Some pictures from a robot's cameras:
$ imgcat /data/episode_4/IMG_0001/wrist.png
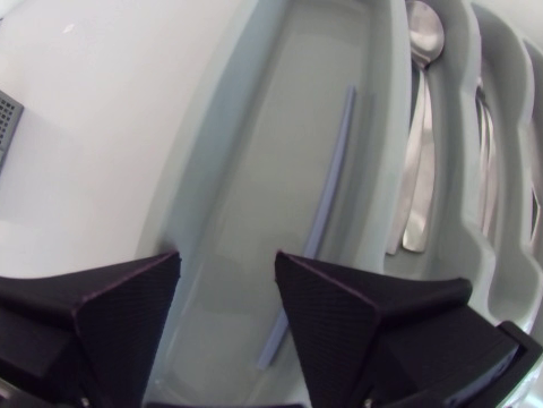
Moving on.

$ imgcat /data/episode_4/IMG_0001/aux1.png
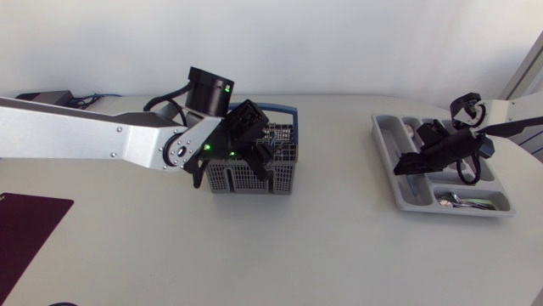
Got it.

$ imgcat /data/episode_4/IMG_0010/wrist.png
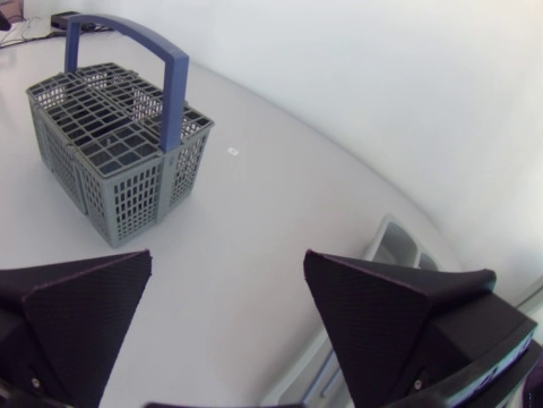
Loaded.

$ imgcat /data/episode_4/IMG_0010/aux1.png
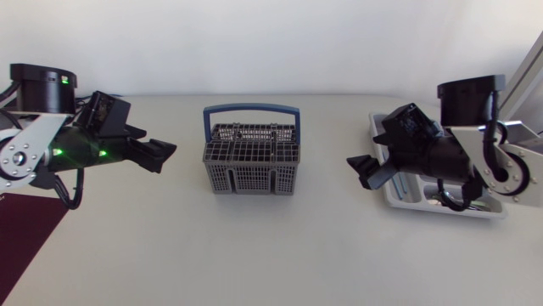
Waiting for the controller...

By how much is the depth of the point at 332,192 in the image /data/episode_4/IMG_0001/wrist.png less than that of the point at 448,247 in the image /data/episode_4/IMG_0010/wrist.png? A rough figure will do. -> 43 centimeters
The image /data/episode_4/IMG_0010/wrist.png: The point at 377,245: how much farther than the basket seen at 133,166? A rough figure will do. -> Approx. 16 centimeters
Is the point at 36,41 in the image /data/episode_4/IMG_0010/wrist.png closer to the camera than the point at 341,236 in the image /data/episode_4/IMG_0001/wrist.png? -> No
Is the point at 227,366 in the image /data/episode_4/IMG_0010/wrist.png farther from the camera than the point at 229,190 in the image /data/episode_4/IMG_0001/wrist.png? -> Yes
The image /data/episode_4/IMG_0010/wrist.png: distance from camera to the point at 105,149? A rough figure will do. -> Approx. 19 centimeters
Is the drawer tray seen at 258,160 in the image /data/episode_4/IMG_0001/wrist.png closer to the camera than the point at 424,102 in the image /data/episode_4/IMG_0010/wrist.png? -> Yes
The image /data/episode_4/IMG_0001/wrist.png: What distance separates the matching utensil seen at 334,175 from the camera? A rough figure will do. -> Approx. 14 centimeters
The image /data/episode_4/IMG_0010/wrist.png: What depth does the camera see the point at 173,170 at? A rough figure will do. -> Approx. 25 centimeters
